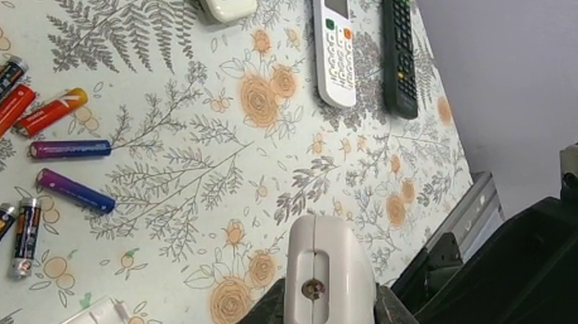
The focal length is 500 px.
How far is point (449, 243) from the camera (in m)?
0.66
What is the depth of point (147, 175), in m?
0.33
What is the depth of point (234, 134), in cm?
39.3
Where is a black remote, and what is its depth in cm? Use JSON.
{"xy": [398, 48], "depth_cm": 58.0}
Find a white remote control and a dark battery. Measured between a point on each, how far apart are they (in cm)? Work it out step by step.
White remote control: at (331, 0), depth ≈ 48.3 cm
Dark battery: at (28, 206), depth ≈ 26.2 cm
Gap in the image plane ≈ 26.6 cm
Depth gap = 48.3 − 26.2 = 22.1 cm
Straight-line distance = √(gap in the image plane² + depth gap²) = √(26.6² + 22.1²) = 34.6 cm
